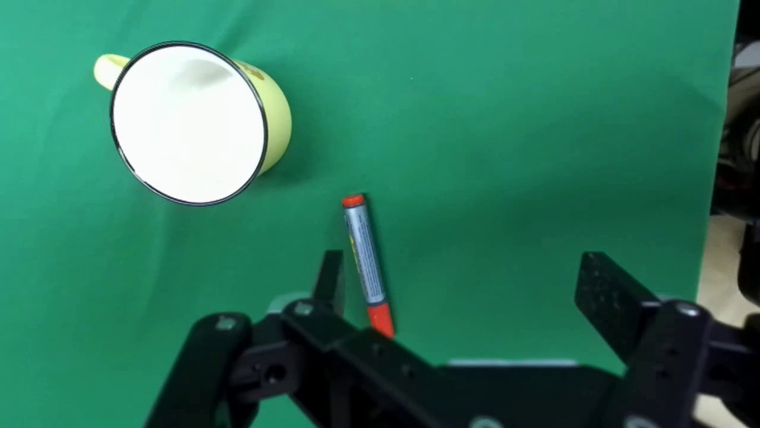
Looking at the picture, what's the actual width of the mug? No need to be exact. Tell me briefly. The mug: about 11cm.
